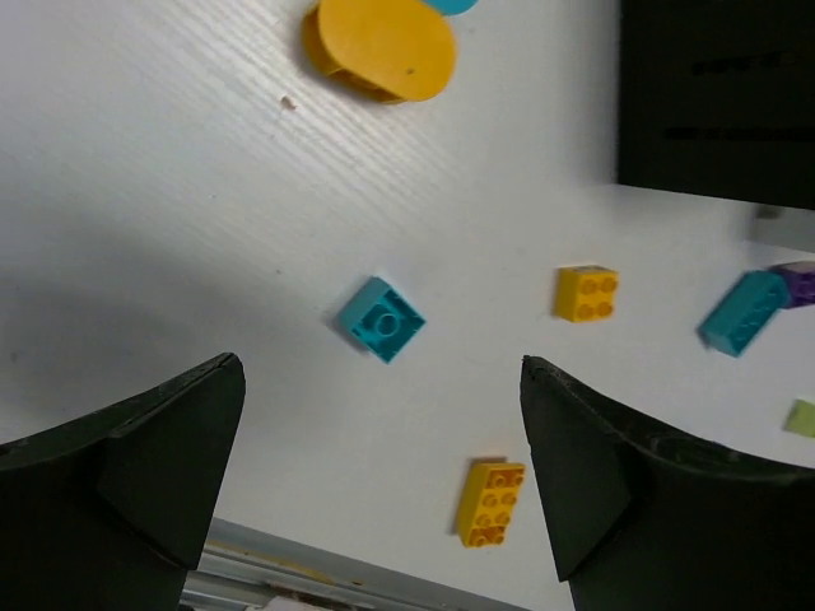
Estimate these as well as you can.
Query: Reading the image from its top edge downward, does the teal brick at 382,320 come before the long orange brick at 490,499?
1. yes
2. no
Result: 1
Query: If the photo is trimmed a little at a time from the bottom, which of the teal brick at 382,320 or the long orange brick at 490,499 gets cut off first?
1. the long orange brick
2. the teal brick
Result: 1
